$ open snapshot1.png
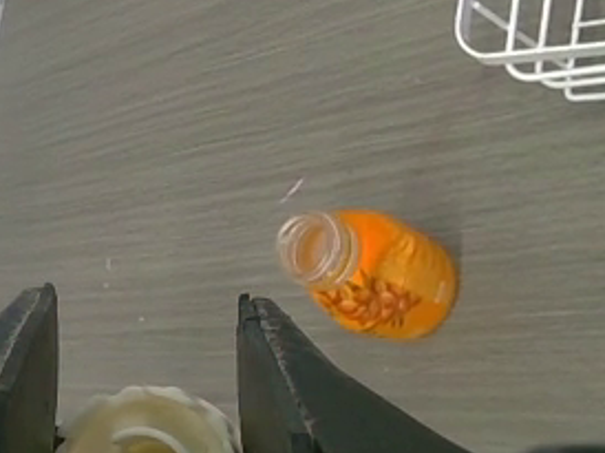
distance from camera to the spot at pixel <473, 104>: 0.543 meters
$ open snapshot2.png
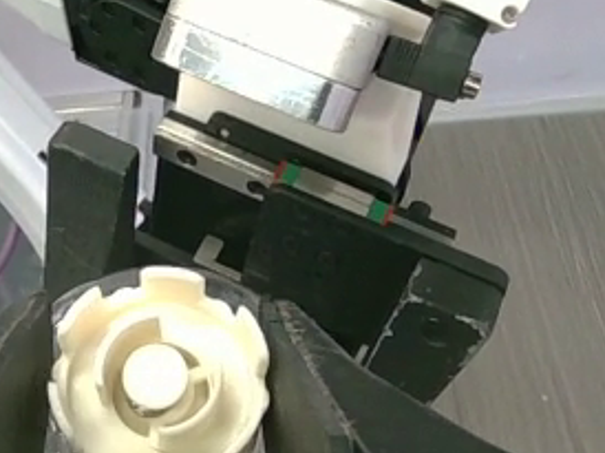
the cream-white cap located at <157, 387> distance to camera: 0.120 meters
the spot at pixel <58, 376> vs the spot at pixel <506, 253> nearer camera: The spot at pixel <58, 376>
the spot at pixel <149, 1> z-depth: 0.292 meters
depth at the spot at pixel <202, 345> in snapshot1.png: 0.619 meters
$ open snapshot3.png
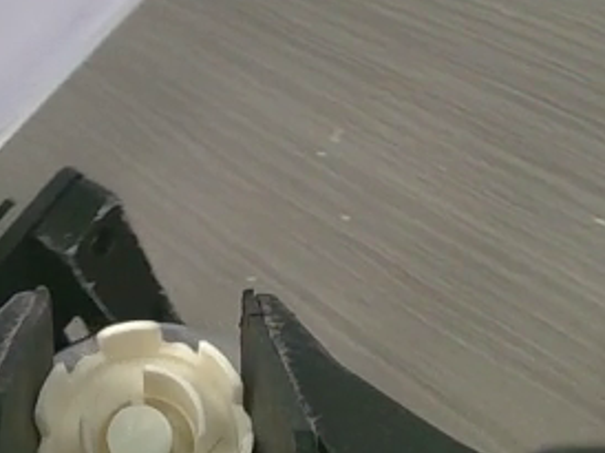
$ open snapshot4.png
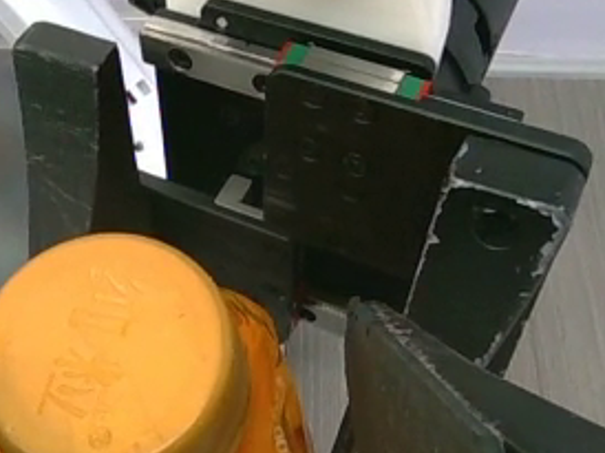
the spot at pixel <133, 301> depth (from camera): 0.119 meters
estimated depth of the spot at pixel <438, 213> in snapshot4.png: 0.154 meters
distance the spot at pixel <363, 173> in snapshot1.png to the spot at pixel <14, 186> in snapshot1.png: 0.400 meters
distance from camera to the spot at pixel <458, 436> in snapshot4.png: 0.094 meters
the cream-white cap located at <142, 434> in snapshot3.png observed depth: 0.115 meters
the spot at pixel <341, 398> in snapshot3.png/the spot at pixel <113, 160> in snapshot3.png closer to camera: The spot at pixel <341, 398> in snapshot3.png
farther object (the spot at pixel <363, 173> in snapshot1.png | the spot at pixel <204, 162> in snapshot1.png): The spot at pixel <204, 162> in snapshot1.png
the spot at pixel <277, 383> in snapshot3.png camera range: 0.107 meters
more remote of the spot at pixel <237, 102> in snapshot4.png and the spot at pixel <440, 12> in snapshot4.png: The spot at pixel <237, 102> in snapshot4.png
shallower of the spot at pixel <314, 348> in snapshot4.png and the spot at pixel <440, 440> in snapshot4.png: The spot at pixel <440, 440> in snapshot4.png
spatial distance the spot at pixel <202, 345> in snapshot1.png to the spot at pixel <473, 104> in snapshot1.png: 0.248 meters
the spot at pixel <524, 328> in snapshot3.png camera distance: 0.510 meters
